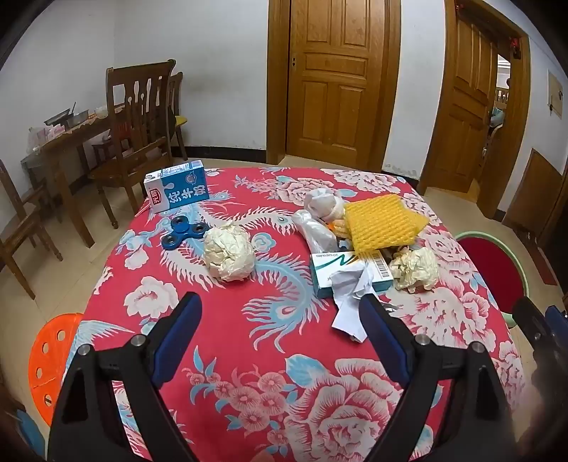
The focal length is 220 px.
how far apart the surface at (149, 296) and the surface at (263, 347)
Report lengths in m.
0.145 meters
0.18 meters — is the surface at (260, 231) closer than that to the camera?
no
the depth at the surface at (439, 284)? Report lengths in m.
0.230 meters
